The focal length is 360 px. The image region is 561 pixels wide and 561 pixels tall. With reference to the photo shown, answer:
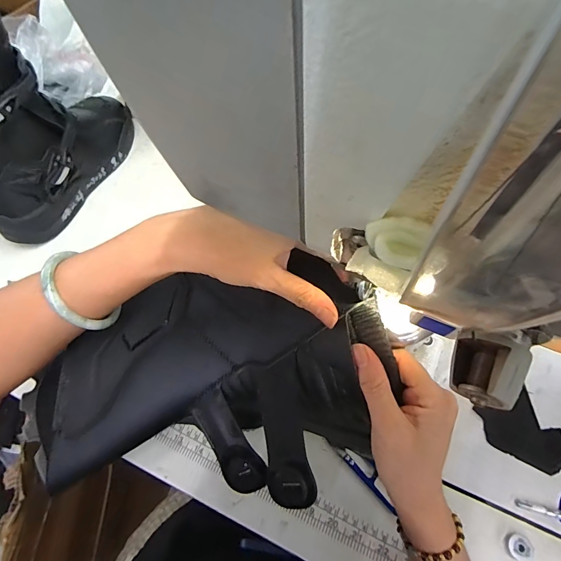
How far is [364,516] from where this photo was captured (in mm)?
358

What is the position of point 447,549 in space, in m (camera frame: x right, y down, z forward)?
(0.114, 0.183, 0.243)

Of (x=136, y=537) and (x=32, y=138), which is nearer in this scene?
(x=32, y=138)

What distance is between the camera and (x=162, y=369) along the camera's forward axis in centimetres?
29.2

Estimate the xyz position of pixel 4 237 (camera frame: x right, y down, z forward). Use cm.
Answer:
(-39.1, -6.1, 52.2)

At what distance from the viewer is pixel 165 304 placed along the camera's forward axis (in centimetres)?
30.4

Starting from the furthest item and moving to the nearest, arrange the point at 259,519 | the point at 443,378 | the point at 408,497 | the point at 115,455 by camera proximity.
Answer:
the point at 443,378
the point at 259,519
the point at 115,455
the point at 408,497

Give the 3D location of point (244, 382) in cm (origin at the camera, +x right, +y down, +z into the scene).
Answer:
(-2.8, 7.9, 28.2)

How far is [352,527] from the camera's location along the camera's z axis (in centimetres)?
35.4

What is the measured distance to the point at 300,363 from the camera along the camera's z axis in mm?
266

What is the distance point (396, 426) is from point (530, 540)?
0.265 metres

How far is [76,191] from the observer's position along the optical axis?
0.551m

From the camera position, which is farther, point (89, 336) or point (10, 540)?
point (10, 540)

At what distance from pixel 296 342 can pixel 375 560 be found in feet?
0.807

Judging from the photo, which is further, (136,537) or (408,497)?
(136,537)

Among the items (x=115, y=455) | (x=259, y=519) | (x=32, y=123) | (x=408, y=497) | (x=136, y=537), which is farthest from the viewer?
(x=136, y=537)

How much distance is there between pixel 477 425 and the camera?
392 mm

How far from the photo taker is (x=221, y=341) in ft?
0.940

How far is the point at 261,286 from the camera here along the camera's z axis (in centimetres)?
25.5

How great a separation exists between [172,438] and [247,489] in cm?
15.4

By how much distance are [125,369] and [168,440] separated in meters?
0.149

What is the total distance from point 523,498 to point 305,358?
0.297m

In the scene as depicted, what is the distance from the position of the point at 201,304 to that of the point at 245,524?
23.0cm
